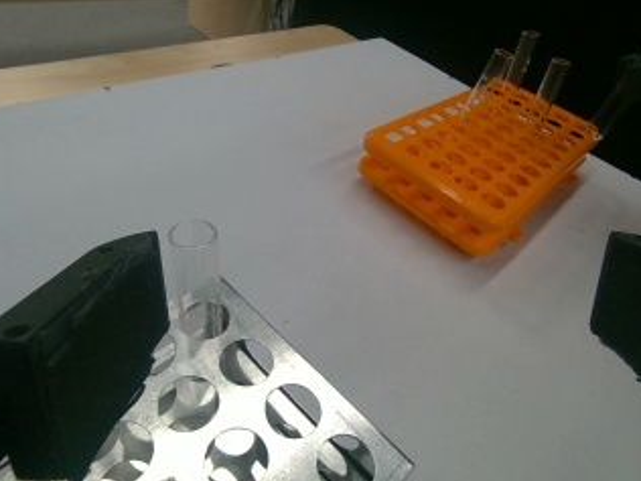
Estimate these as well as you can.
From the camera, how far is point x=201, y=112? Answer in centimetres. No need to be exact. 40 cm
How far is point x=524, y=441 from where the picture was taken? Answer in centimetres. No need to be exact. 23 cm
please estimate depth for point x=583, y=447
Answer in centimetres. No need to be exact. 24 cm
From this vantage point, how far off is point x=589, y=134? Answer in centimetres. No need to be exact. 41 cm
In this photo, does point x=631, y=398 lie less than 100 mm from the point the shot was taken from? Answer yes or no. No
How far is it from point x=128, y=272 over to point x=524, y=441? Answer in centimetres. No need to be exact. 24 cm
